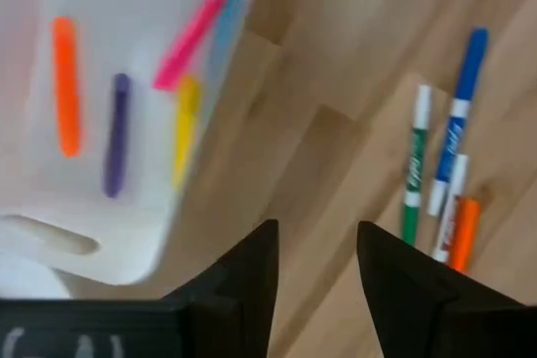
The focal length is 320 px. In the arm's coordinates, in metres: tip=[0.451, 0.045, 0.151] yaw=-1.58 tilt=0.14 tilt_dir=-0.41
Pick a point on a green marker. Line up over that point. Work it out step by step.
Green marker: at (424, 99)
Where the gripper would land: (299, 166)
Offset right in the image: about 0.088 m
Offset up in the image: about 0.050 m
Image right, in the arm's axes = (cos(yaw), sin(yaw)) = (cos(-1.58), sin(-1.58)) = (-0.009, -1.000)
Image up, in the arm's axes = (-sin(yaw), cos(yaw)) = (1.000, -0.009)
Move = offset right * image right + offset up * image up = 0.088 * (-0.009, -1.000) + 0.050 * (1.000, -0.009) = (0.049, -0.088) m
Goal = tip + move = (0.451, 0.045) + (0.049, -0.088) = (0.500, -0.043) m
Distance to move = sqrt(0.049^2 + (-0.088)^2) = 0.101 m
Already lined up (within 0.02 m)? 0.101 >= 0.02, so no
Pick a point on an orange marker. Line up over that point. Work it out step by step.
Orange marker: at (64, 28)
Where the gripper would land: (299, 166)
Offset right in the image: about -0.155 m
Offset up in the image: about 0.096 m
Image right, in the arm's axes = (cos(yaw), sin(yaw)) = (cos(-1.58), sin(-1.58)) = (-0.009, -1.000)
Image up, in the arm's axes = (-sin(yaw), cos(yaw)) = (1.000, -0.009)
Move = offset right * image right + offset up * image up = -0.155 * (-0.009, -1.000) + 0.096 * (1.000, -0.009) = (0.097, 0.154) m
Goal = tip + move = (0.451, 0.045) + (0.097, 0.154) = (0.548, 0.199) m
Distance to move = sqrt(0.097^2 + 0.154^2) = 0.182 m
Already lined up (within 0.02 m)? 0.182 >= 0.02, so no
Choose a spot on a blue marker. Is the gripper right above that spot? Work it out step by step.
Blue marker: at (465, 88)
Where the gripper would land: (299, 166)
Offset right in the image: about 0.114 m
Offset up in the image: about 0.058 m
Image right, in the arm's axes = (cos(yaw), sin(yaw)) = (cos(-1.58), sin(-1.58)) = (-0.009, -1.000)
Image up, in the arm's axes = (-sin(yaw), cos(yaw)) = (1.000, -0.009)
Move = offset right * image right + offset up * image up = 0.114 * (-0.009, -1.000) + 0.058 * (1.000, -0.009) = (0.057, -0.115) m
Goal = tip + move = (0.451, 0.045) + (0.057, -0.115) = (0.508, -0.070) m
Distance to move = sqrt(0.057^2 + (-0.115)^2) = 0.128 m
Lined up (within 0.02 m)? 0.128 >= 0.02, so no
